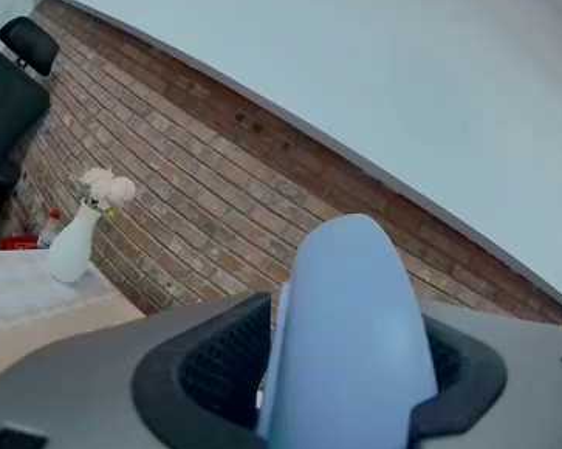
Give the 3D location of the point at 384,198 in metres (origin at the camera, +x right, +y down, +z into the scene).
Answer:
(0.343, -0.078, 0.725)

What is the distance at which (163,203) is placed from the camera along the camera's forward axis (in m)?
0.79

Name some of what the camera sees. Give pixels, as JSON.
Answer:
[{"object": "plate", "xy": [347, 384]}]

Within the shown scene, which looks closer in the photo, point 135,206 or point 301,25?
point 301,25

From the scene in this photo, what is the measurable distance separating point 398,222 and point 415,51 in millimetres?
604

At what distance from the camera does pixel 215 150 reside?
0.78 metres

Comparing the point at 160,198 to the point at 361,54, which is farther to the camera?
the point at 160,198

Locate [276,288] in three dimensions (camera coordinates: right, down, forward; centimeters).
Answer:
(-1.7, 20.2, 74.3)

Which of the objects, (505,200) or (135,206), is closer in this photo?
(505,200)

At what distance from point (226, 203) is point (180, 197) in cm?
16.7

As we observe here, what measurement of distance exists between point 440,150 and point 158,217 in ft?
3.09

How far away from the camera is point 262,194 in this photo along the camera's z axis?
2.484ft

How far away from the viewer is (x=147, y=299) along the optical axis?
0.78m

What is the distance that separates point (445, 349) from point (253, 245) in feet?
2.30

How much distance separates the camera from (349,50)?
1.968 ft

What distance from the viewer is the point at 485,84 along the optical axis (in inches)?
21.28

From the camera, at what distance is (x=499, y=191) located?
21.91 inches

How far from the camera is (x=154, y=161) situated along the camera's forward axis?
31.33 inches
